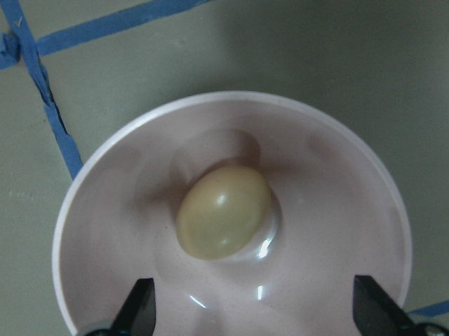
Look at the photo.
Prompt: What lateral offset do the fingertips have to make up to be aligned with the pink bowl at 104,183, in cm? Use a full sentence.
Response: The lateral shift required before the jaws line up with the pink bowl at 104,183 is 7 centimeters to the left.

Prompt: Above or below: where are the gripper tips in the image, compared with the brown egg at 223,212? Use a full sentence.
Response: In the image, the gripper tips are below the brown egg at 223,212.

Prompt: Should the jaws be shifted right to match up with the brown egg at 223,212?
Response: no

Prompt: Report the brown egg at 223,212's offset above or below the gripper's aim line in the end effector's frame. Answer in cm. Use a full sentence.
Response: The up/down move of the end effector in its own frame that lines it up with the brown egg at 223,212 is 4 centimeters up.

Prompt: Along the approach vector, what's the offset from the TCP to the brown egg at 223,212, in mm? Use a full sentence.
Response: The remaining forward travel before the fingers are even with the brown egg at 223,212 is 7 millimeters.

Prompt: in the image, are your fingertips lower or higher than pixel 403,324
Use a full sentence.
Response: The fingertips are higher in the image.

